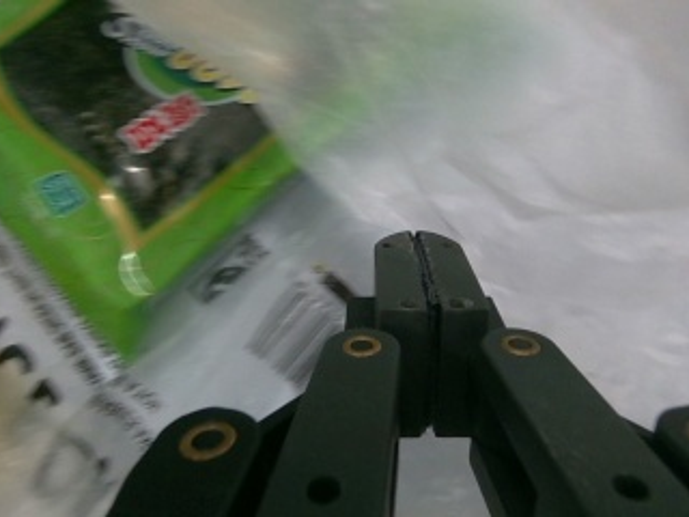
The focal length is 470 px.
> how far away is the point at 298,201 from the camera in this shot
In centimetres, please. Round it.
About 13 cm.
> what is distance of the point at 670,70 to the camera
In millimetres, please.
About 135 mm.
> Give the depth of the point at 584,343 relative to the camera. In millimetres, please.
About 111 mm.
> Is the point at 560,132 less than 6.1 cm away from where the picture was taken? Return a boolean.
False
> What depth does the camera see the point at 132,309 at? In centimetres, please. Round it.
About 11 cm.
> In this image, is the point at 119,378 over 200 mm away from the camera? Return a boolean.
False
